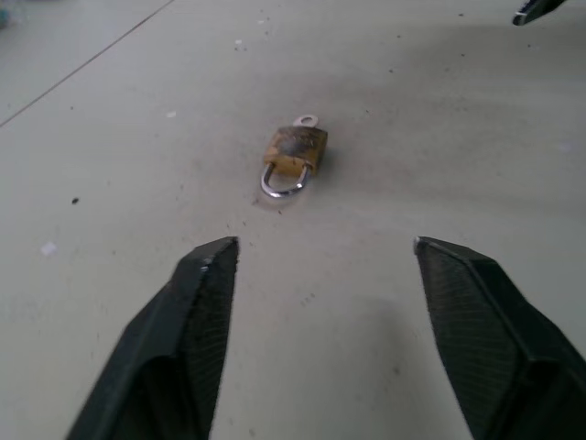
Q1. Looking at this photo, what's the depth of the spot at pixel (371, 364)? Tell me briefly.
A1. From where the picture was taken, the spot at pixel (371, 364) is about 9.9cm away.

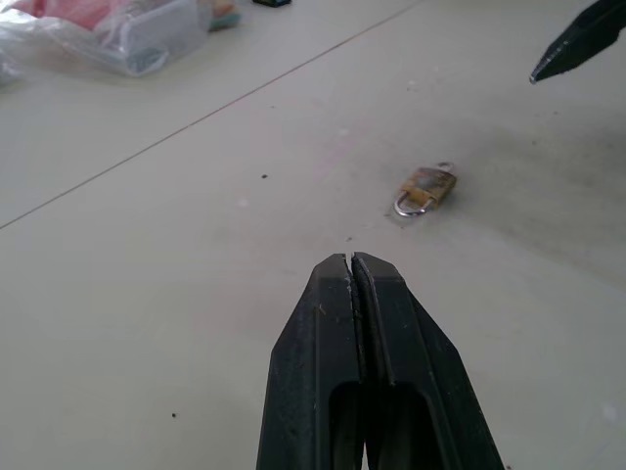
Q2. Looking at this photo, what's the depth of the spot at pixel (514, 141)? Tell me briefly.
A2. From where the picture was taken, the spot at pixel (514, 141) is about 25.2cm away.

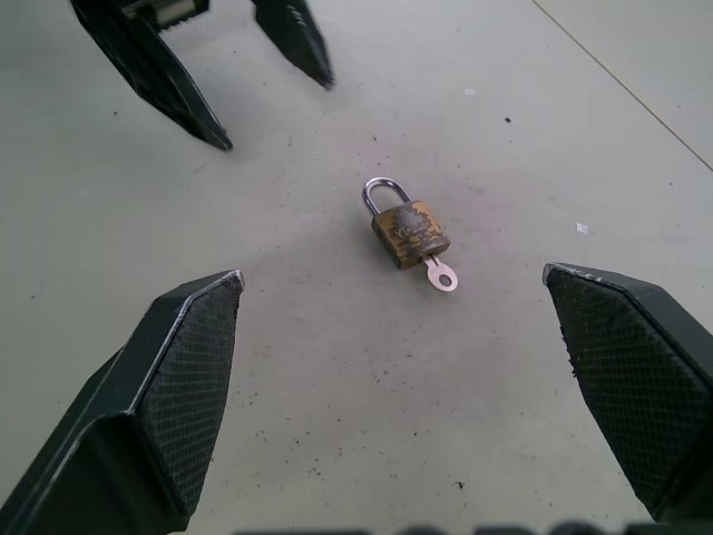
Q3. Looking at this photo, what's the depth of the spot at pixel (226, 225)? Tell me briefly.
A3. From where the picture was taken, the spot at pixel (226, 225) is about 18.1cm away.

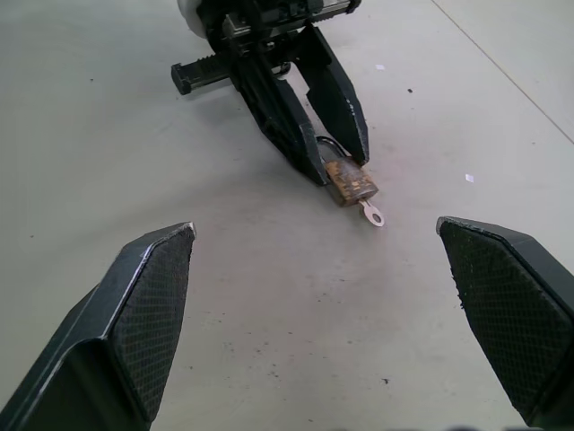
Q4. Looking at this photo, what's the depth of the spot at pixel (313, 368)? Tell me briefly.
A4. From where the picture was taken, the spot at pixel (313, 368) is about 14.2cm away.

